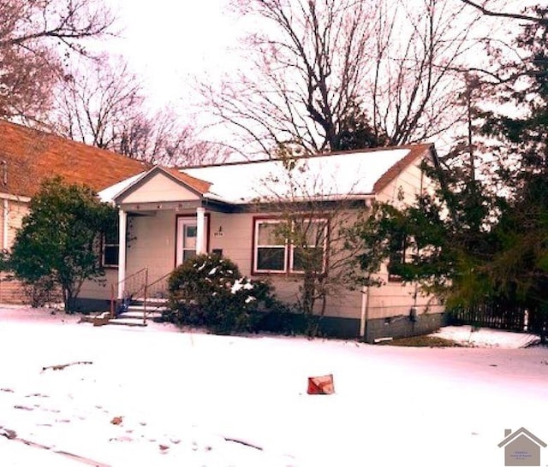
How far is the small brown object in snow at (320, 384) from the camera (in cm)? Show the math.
Opposite edges: (307, 384), (334, 384)
Real size ≈ 32.6 cm
Apparent size = 334 - 307 = 27 px
Focal length ≈ 510 px
Distance = focal length * real size / apparent size = 510 * 32.6 / 27 = 615.8 cm
